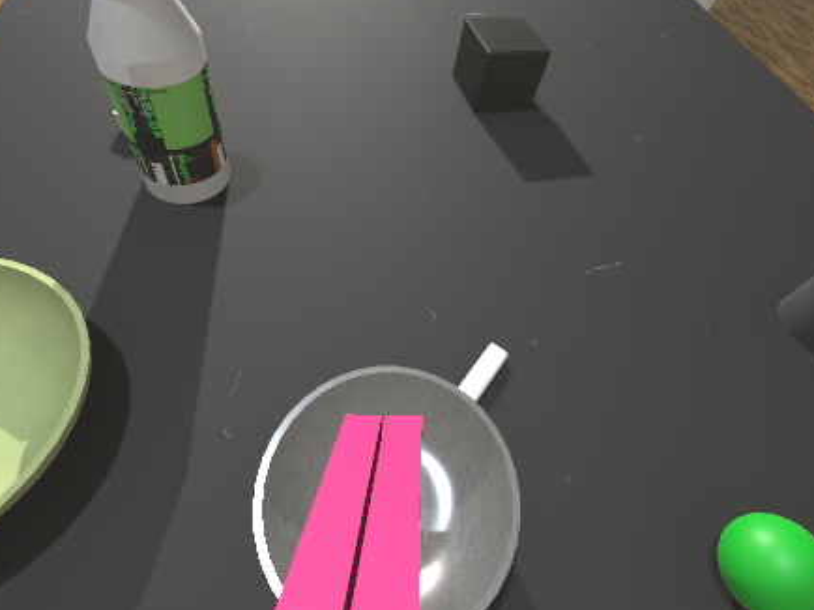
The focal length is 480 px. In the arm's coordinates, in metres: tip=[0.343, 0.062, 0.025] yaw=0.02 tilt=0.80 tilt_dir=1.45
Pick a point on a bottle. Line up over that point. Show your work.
Bottle: at (154, 66)
Going straight down, the gripper lands at: (363, 513)
Error right in the image ~ -0.115 m
Error up in the image ~ 0.164 m
Image right, in the arm's axes = (cos(yaw), sin(yaw)) = (cos(0.02), sin(0.02)) = (1.000, 0.020)
Image up, in the arm's axes = (-sin(yaw), cos(yaw)) = (-0.020, 1.000)
Move = error right * image right + error up * image up = -0.115 * (1.000, 0.020) + 0.164 * (-0.020, 1.000) = (-0.118, 0.162) m
Goal = tip + move = (0.343, 0.062) + (-0.118, 0.162) = (0.225, 0.224) m
Distance to move = sqrt((-0.118)**2 + 0.162**2) = 0.200 m
Lined up to begin with (within 0.02 m)? 0.200 >= 0.02, so no
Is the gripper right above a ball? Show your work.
Ball: at (779, 571)
Going straight down, the gripper lands at: (363, 513)
Error right in the image ~ 0.155 m
Error up in the image ~ -0.019 m
Image right, in the arm's axes = (cos(yaw), sin(yaw)) = (cos(0.02), sin(0.02)) = (1.000, 0.020)
Image up, in the arm's axes = (-sin(yaw), cos(yaw)) = (-0.020, 1.000)
Move = error right * image right + error up * image up = 0.155 * (1.000, 0.020) + (-0.019) * (-0.020, 1.000) = (0.155, -0.016) m
Goal = tip + move = (0.343, 0.062) + (0.155, -0.016) = (0.498, 0.046) m
Distance to move = sqrt(0.155**2 + (-0.016)**2) = 0.156 m
Lined up (within 0.02 m)? 0.156 >= 0.02, so no
